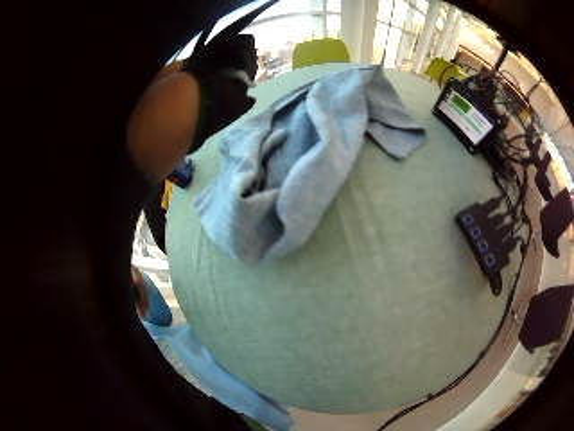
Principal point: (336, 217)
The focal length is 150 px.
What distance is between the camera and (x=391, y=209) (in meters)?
0.16

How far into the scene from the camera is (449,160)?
187 mm

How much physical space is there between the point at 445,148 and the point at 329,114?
211 mm

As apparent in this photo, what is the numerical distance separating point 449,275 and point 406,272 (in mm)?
63

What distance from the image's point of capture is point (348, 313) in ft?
0.42

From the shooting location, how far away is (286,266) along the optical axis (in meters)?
0.14

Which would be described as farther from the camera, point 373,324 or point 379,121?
point 379,121

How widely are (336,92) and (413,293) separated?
0.27 meters

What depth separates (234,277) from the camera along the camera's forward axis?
0.14 m

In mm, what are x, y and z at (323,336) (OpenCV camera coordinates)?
(-13, 125, 120)

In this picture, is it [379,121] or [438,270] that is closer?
[438,270]

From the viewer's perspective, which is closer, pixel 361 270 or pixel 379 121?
pixel 361 270

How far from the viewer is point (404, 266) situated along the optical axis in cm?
14.2

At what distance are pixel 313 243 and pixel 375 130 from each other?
188mm

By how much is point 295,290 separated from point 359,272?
2.74 inches

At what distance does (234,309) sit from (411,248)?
22.2 centimetres

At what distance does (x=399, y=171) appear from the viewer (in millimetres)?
179

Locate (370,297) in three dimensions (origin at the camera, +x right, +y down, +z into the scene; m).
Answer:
(0.035, 0.081, 0.133)

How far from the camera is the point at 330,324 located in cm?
12.5

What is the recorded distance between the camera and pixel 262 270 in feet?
0.47

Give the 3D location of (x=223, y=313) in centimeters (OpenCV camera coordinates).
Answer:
(-14.5, 12.3, 12.3)
